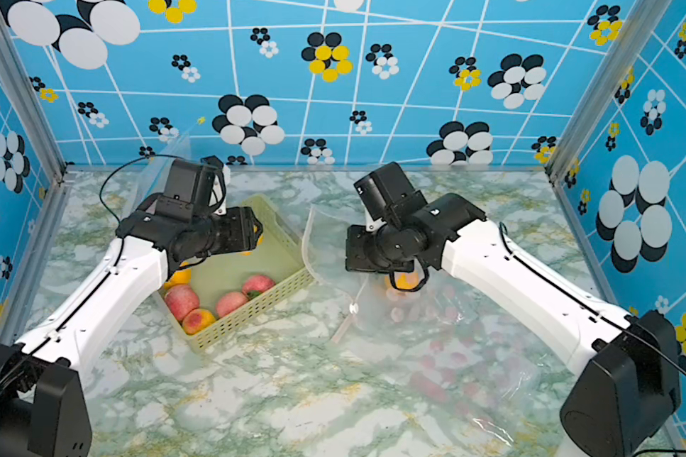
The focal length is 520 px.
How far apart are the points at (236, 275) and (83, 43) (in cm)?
54.3
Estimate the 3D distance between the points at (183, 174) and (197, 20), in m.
0.460
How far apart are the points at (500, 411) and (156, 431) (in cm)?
57.2
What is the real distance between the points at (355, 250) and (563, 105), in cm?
69.2
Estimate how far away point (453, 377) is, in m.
0.911
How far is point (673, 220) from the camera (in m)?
0.916
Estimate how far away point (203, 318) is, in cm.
91.9
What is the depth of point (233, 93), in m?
1.120
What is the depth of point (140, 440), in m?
0.847
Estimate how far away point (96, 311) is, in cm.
50.6
